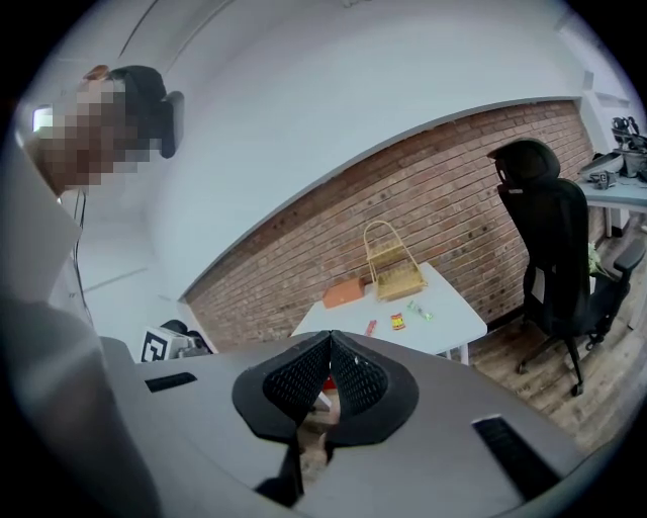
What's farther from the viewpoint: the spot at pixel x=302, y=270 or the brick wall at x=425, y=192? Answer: The spot at pixel x=302, y=270 lies farther out.
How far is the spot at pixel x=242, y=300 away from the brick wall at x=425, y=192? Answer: That's roughly 1741 mm.
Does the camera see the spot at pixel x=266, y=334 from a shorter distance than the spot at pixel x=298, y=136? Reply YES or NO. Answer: NO
